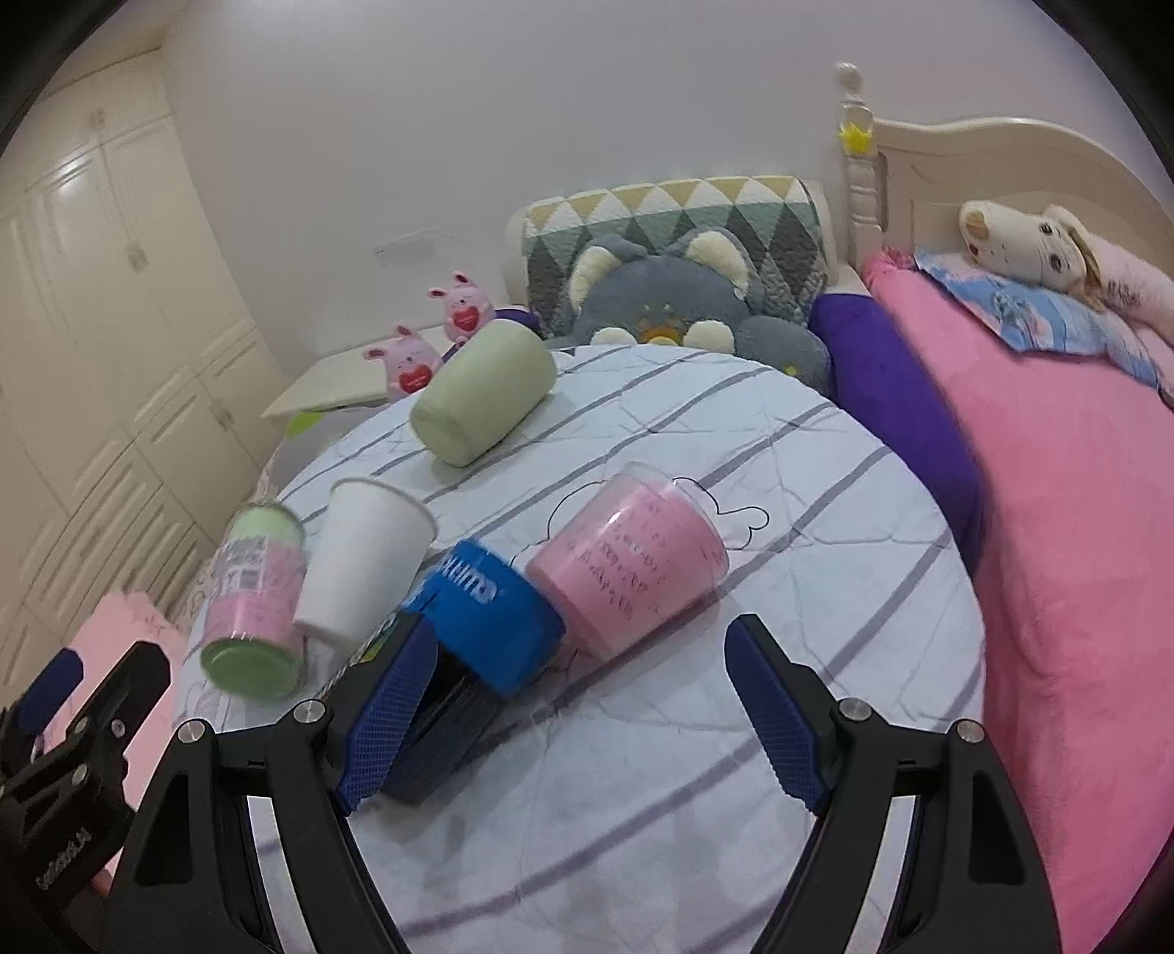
Prompt: From the camera's view, which of right or left makes the statement 'the green lid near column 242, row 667 lies to the ___ of the pink translucent cup near column 642, row 551' untrue?
Response: right

Prompt: Where should a text box go to avoid covering the green lid, left or right?
Response: right

Prompt: Treating the picture as a map oriented with north at the top, which is further south: the white paper cup near column 376, row 534 or the grey plush cat?
Response: the white paper cup

Prompt: In a depth image where larger numbers mean farther from the camera, which would have the larger value, the grey plush cat or the pink translucent cup near column 642, row 551?
Response: the grey plush cat

Prompt: If the camera fired its flash, would the white paper cup near column 376, row 534 catch more of that light than the grey plush cat?
Response: yes

Prompt: Which object has less sideways clearance from the picture's left border, the grey plush cat or the white paper cup near column 376, row 534?
Response: the white paper cup

